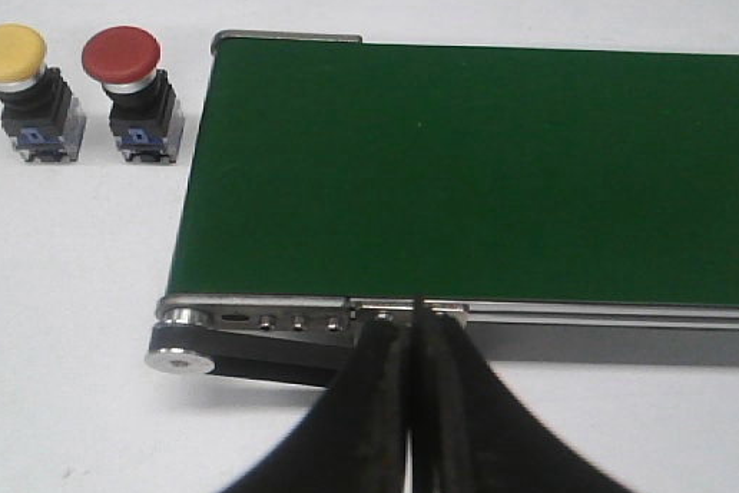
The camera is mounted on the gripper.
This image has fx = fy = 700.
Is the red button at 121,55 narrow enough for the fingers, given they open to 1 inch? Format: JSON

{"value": false}

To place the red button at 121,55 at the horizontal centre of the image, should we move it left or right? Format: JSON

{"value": "right"}

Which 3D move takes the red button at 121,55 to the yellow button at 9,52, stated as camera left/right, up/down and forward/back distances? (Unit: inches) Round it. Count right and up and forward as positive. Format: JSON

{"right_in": -2, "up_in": 0, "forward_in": 0}

